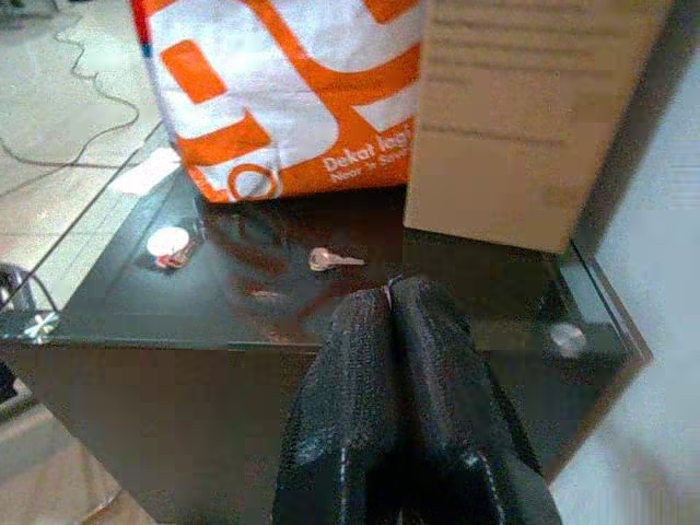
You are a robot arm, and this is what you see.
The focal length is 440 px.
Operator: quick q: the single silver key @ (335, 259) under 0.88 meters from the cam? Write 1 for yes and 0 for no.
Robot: 1
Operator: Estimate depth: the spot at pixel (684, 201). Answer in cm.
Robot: I'd estimate 34.0 centimeters.
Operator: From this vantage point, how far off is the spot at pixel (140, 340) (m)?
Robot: I'd say 0.388 meters.
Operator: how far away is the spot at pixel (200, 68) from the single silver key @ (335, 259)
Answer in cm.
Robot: 22.6 centimeters
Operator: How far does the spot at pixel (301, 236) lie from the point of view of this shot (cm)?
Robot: Its depth is about 47.2 centimeters.
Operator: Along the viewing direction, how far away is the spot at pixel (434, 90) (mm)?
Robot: It's about 372 millimeters away.
